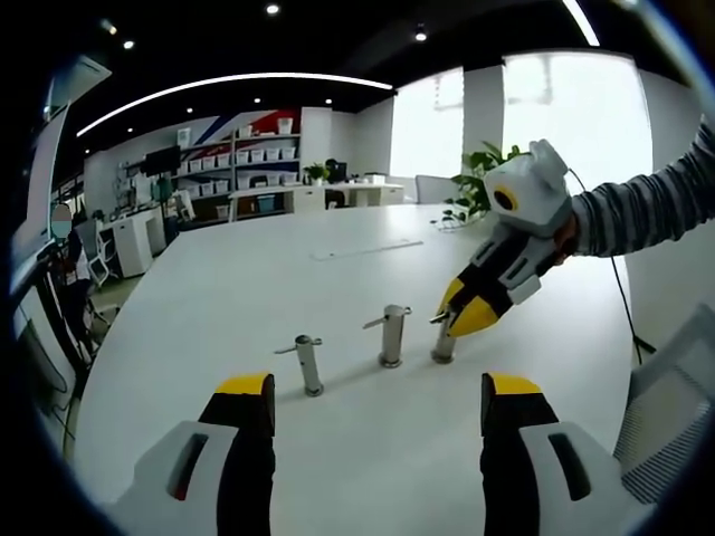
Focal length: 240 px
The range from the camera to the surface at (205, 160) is 3.54 metres.
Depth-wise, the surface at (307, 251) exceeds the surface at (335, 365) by 0.32 metres.
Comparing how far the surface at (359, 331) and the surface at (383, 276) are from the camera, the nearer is the surface at (359, 331).
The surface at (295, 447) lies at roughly 0.14 metres from the camera.
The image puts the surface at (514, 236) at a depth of 0.20 metres.
